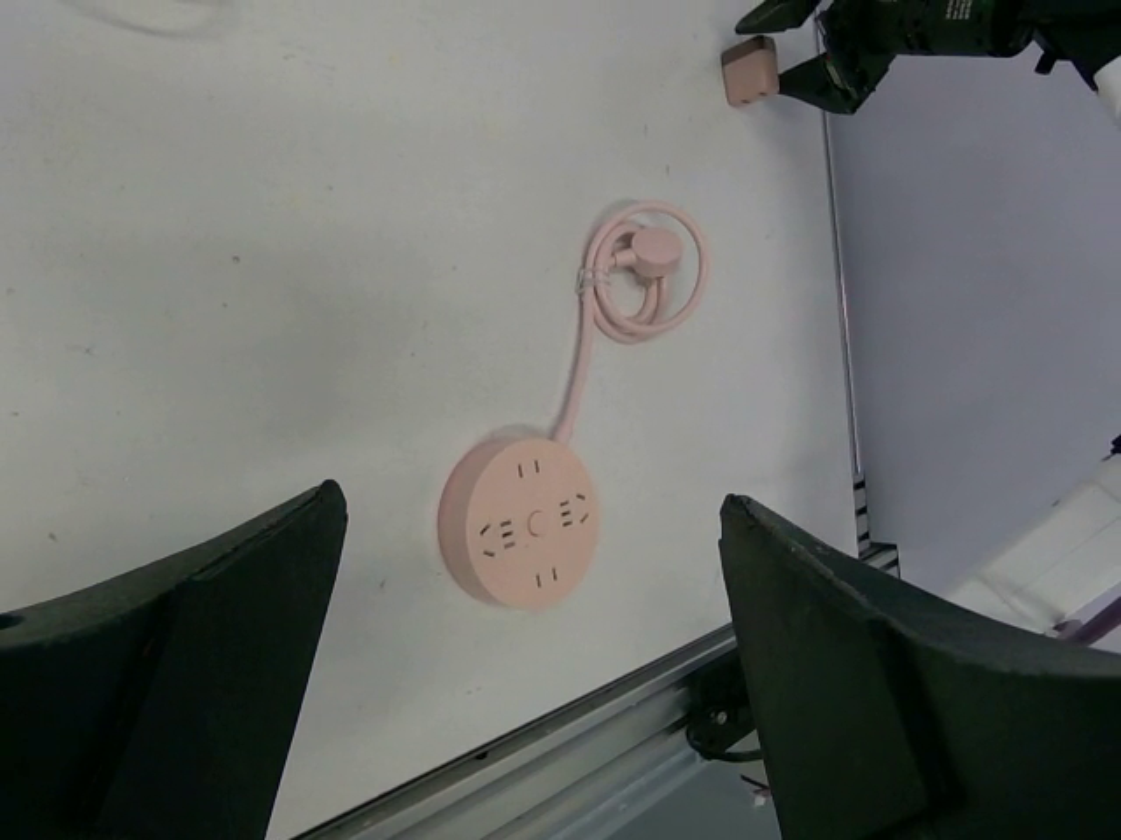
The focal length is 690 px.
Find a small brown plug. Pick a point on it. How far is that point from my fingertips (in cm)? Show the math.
Where the fingertips would meet: at (530, 506), depth ≈ 14.9 cm
Small brown plug: at (748, 65), depth ≈ 57.6 cm
Forward = object depth - fingertip depth = 57.6 - 14.9 = 42.7 cm
Right of the fingertips ≈ 16.8 cm
Down from the fingertips ≈ -32.2 cm
Distance = √(forward² + right² + down²) = √(42.7² + 16.8² + (-32.2)²) = 56.1 cm
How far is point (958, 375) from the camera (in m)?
0.709
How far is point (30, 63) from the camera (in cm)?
27.3
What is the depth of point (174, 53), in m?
0.306
